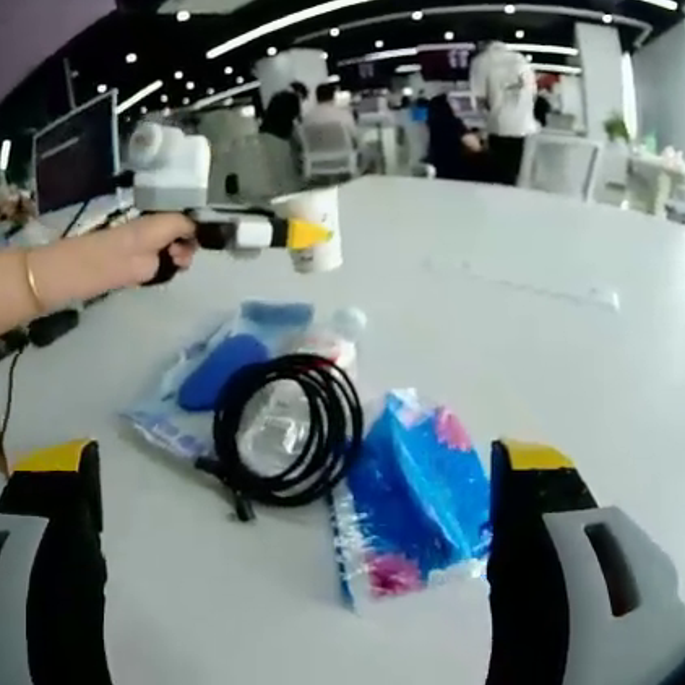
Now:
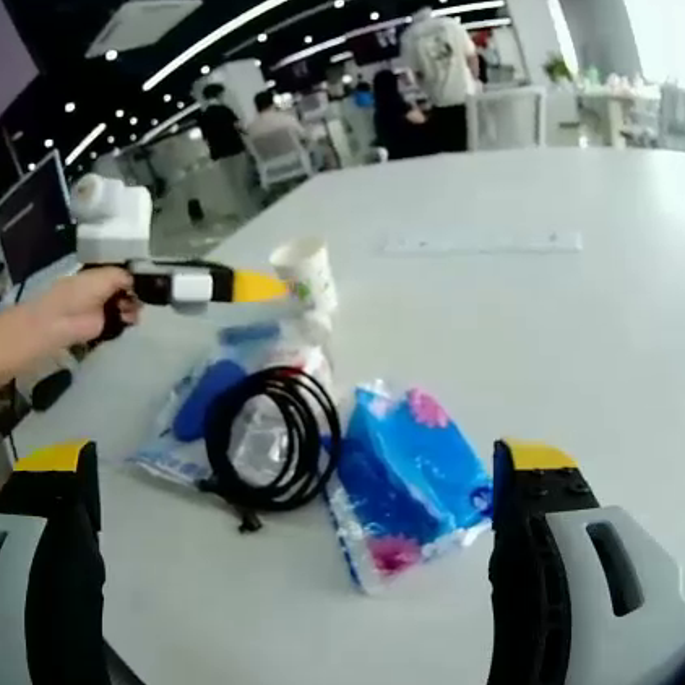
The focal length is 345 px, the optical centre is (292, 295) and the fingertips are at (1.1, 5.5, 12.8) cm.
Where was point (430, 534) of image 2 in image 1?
[441, 560]
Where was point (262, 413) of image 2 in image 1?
[278, 398]
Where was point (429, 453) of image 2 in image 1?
[449, 476]
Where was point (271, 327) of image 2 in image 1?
[304, 311]
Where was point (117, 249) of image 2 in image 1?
[174, 197]
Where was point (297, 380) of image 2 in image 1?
[329, 373]
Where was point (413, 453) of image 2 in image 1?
[434, 473]
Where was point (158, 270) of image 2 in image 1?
[221, 217]
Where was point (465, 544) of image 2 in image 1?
[473, 575]
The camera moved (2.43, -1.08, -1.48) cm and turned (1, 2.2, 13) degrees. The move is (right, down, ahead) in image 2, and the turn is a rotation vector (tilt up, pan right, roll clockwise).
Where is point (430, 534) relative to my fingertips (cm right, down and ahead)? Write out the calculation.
Same point in image 1: (441, 560)
Lens distortion: too large to triangulate
Depth ≈ 13.5 cm
Right of the camera ≈ 7.1 cm
Down from the camera ≈ 12.3 cm
Offset = (right, down, depth) − fingertips = (7.1, 12.3, 13.5) − (1.1, 5.5, 12.8) = (6.0, 6.8, 0.7) cm
Would closing now pinch that exact spot? no
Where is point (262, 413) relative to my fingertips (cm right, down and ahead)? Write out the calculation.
Same point in image 1: (278, 398)
Lens distortion: too large to triangulate
Depth ≈ 25.0 cm
Right of the camera ≈ -2.3 cm
Down from the camera ≈ 8.9 cm
Offset = (right, down, depth) − fingertips = (-2.3, 8.9, 25.0) − (1.1, 5.5, 12.8) = (-3.4, 3.4, 12.2) cm
Would closing now pinch that exact spot? no
